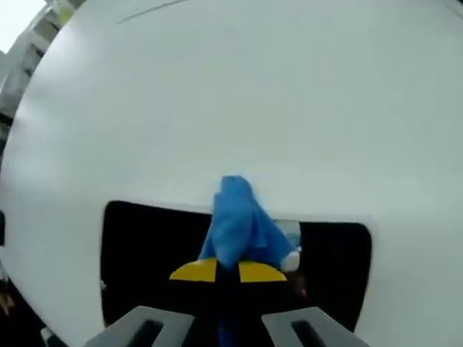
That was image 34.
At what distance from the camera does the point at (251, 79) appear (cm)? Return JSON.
{"value_cm": 16.7}
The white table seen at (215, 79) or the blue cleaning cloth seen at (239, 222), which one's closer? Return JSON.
{"value": "blue cleaning cloth"}
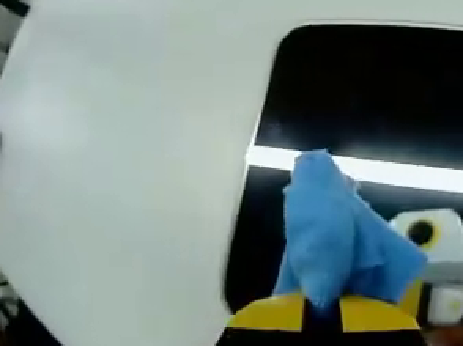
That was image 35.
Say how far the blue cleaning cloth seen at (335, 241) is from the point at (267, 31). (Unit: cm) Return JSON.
{"value_cm": 13.3}
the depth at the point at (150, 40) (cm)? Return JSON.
{"value_cm": 23.9}
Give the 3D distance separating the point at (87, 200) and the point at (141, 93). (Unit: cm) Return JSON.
{"value_cm": 9.1}
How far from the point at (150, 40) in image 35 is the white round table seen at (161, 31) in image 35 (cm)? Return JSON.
{"value_cm": 1.2}
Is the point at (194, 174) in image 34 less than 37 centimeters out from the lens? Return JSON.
{"value": true}
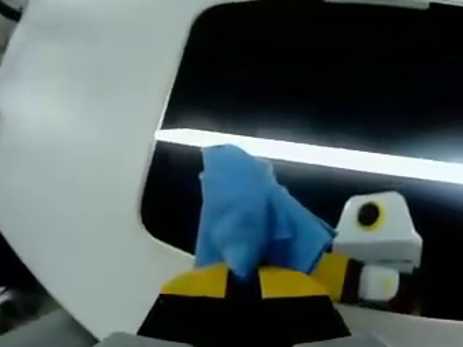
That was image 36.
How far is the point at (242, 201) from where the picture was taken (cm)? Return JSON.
{"value_cm": 11.0}
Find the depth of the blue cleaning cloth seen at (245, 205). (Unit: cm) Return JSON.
{"value_cm": 10.9}
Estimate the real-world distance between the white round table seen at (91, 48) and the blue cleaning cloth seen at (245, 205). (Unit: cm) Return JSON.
{"value_cm": 24.6}
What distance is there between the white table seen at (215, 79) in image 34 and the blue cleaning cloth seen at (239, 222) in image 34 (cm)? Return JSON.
{"value_cm": 13.5}
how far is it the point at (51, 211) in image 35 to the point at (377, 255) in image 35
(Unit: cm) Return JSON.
{"value_cm": 27.6}
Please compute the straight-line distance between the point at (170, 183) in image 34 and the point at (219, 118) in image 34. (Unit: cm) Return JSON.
{"value_cm": 6.8}
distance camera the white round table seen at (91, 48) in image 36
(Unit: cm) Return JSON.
{"value_cm": 24.9}
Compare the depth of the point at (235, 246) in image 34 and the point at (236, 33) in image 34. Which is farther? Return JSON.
{"value": "point at (236, 33) in image 34"}
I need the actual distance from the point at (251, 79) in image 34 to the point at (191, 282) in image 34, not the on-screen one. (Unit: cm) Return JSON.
{"value_cm": 16.4}
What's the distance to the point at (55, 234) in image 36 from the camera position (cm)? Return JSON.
{"value_cm": 22.5}
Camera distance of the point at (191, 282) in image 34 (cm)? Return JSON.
{"value_cm": 8.1}
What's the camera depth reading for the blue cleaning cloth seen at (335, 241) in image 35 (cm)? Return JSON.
{"value_cm": 10.1}
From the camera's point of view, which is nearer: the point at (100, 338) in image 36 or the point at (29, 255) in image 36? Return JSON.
{"value": "point at (100, 338) in image 36"}
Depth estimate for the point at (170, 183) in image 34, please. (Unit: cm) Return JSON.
{"value_cm": 15.9}
